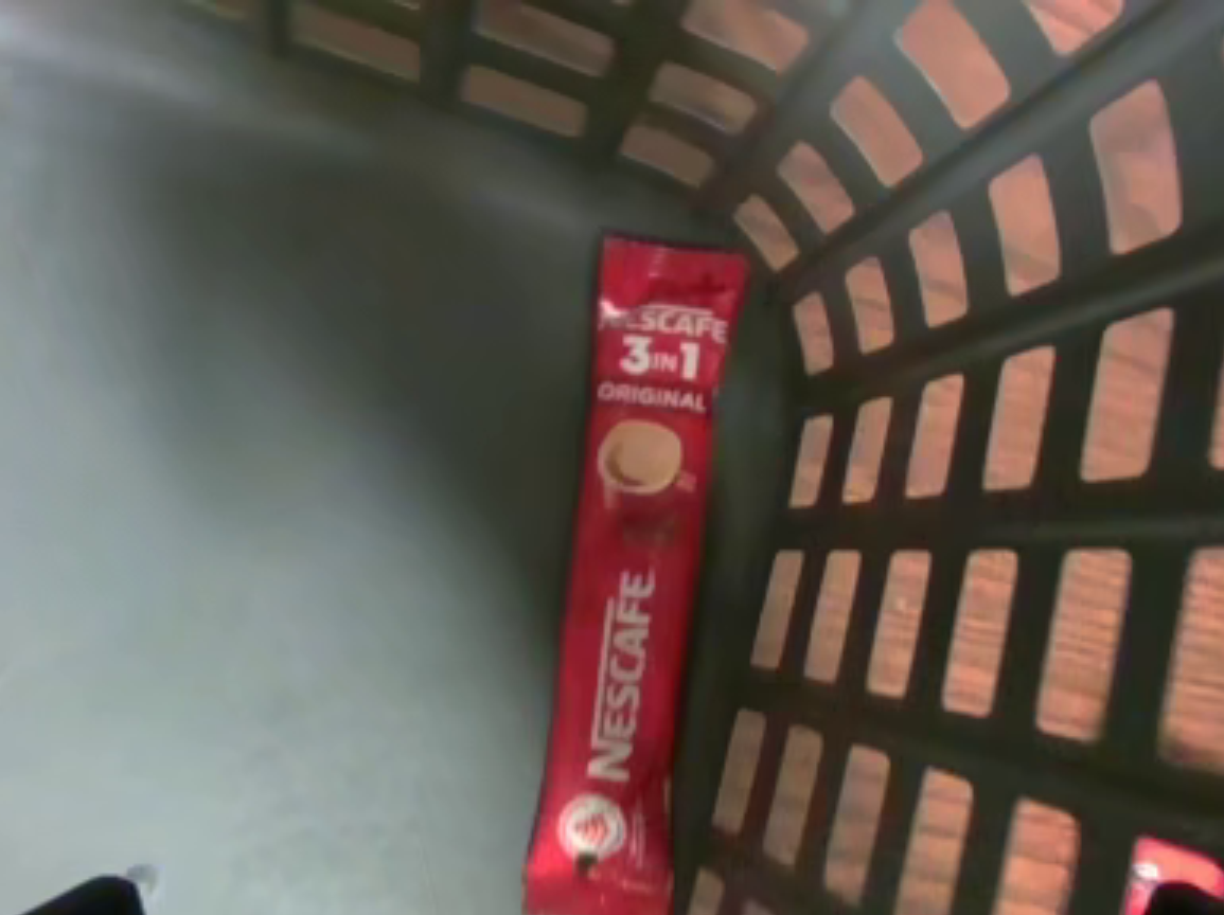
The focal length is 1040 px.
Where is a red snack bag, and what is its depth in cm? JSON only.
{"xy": [669, 297], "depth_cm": 23.6}
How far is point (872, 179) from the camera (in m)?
0.195
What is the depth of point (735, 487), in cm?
24.1
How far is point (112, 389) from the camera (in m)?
0.212
